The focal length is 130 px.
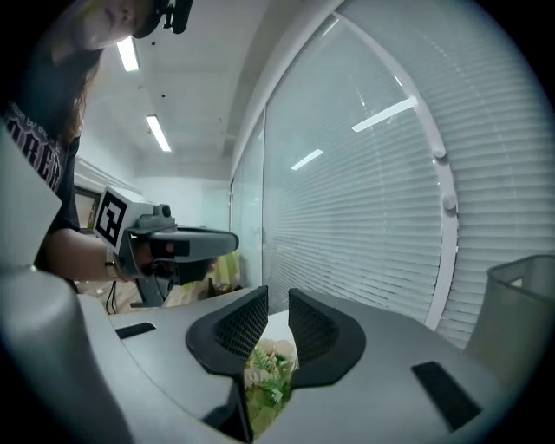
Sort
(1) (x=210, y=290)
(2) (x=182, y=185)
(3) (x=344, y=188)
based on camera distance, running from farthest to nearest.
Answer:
1. (2) (x=182, y=185)
2. (1) (x=210, y=290)
3. (3) (x=344, y=188)

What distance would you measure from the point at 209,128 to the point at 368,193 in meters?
3.510

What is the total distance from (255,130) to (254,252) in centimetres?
145.7

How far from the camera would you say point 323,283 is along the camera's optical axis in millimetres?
481

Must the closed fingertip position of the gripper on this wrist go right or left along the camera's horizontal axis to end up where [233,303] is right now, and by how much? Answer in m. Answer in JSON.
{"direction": "left", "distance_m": 0.021}

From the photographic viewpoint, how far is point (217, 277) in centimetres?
151.5

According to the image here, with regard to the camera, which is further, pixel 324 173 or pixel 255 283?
pixel 255 283

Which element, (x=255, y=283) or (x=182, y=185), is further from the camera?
(x=182, y=185)

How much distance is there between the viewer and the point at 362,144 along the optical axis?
33.6 centimetres

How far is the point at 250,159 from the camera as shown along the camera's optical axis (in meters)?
1.576

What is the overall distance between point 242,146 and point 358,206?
2.293 metres

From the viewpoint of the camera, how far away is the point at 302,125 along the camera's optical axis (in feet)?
1.999

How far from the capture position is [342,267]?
407mm

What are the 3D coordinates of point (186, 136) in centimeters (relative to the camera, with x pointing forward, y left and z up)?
(250.9, 228.8, 213.9)

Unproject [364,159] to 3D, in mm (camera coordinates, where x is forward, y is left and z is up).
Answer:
(334, -262, 194)

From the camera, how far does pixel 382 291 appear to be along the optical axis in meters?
0.273

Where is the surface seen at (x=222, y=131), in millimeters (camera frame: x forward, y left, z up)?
(2599, 1322, 2162)

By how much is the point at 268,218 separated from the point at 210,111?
9.047 feet

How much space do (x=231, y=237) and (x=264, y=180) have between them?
993 mm

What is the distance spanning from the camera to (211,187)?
3.406 m

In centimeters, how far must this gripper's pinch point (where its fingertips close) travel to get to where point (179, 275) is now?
16.0

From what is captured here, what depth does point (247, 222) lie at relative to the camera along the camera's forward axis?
5.298 feet

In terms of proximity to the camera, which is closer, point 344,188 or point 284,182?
point 344,188

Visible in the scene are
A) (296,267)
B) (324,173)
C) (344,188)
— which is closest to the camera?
(344,188)

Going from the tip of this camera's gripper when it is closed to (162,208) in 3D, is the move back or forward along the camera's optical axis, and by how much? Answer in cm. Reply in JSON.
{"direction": "forward", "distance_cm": 5.1}

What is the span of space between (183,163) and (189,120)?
136.8 centimetres

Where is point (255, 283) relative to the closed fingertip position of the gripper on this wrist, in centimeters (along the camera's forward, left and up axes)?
(120.1, 23.6, -58.6)
